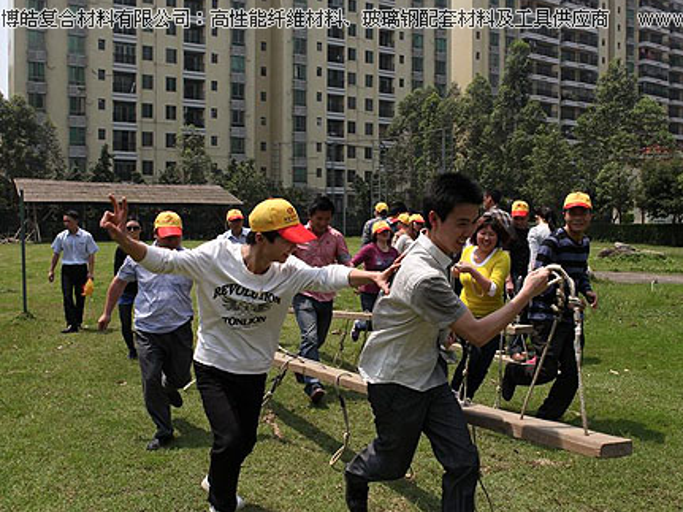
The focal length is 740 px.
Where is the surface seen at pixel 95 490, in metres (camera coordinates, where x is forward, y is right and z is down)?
(5.32, -1.74, 1.66)

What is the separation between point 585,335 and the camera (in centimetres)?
1160

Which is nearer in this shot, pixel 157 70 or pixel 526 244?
pixel 526 244

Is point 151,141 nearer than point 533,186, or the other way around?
point 533,186

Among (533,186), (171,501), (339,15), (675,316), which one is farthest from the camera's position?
(339,15)

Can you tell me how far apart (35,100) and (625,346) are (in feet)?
208

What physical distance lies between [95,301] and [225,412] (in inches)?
548

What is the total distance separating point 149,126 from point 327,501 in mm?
67213

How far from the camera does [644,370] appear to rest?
924 cm

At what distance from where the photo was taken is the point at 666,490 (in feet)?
16.8

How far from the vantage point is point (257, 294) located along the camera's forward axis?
4434mm

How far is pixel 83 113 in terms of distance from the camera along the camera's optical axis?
6609 cm

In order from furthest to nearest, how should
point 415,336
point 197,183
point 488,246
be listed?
point 197,183, point 488,246, point 415,336

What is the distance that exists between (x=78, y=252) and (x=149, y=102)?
5977cm

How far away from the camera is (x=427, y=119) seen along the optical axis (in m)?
66.4

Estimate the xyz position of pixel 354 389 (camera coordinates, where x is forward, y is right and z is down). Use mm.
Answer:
(5863, 103, 1056)

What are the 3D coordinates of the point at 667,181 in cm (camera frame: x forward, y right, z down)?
(5020, 2265, -517)

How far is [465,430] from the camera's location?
3.88 meters

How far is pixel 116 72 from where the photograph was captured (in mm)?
67637

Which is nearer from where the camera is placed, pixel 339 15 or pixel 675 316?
pixel 675 316

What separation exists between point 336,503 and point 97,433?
8.96 feet

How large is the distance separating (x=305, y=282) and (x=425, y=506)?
1756mm

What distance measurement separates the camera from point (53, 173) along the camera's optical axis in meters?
60.4
